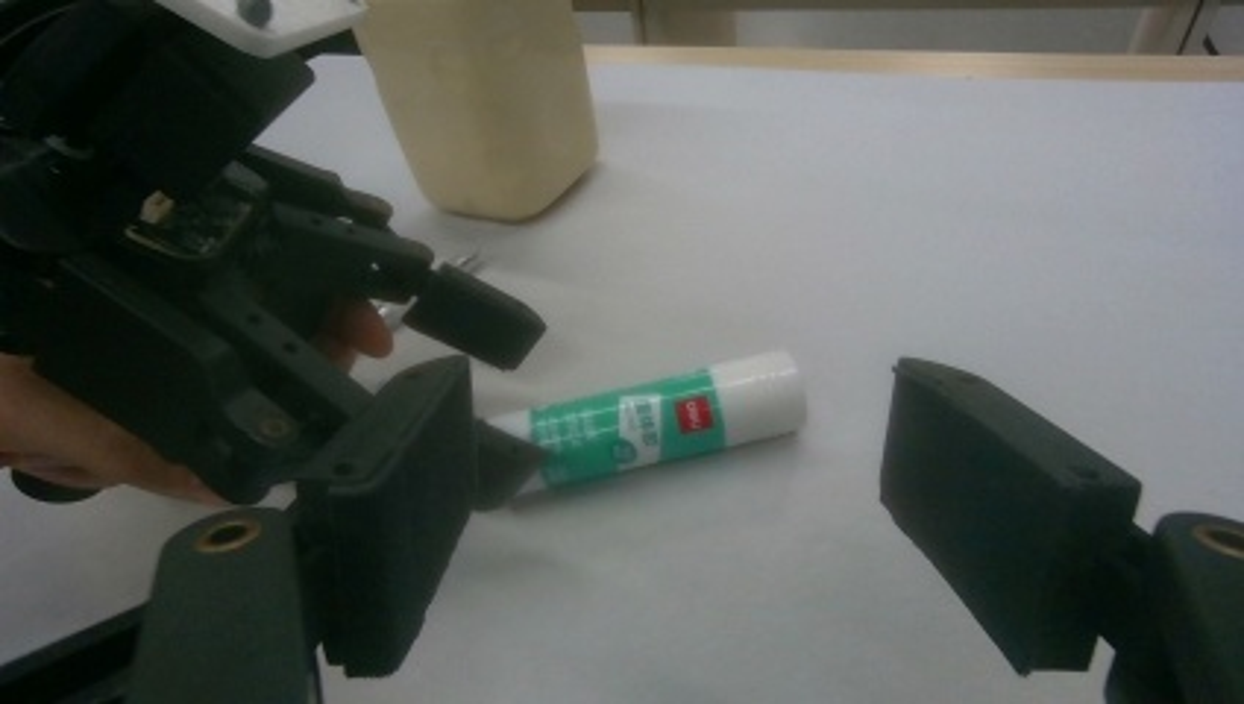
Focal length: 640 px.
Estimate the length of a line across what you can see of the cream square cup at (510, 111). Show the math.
True span ≈ 10.2 cm
Endpoints: (388, 111), (594, 111)
Span in the image = 594 − 388 = 206 px
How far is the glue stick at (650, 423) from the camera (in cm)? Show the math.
True span ≈ 8.0 cm
Endpoints: (540, 449), (803, 387)
Span in the image = √((803 − 540)² + (449 − 387)²) = 270 px
Distance from the camera = focal length × true span / span in the image = 640 × 8.0 / 270 = 19.0 cm
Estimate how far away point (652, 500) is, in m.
0.195
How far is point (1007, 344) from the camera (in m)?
0.217
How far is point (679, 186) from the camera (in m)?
0.335
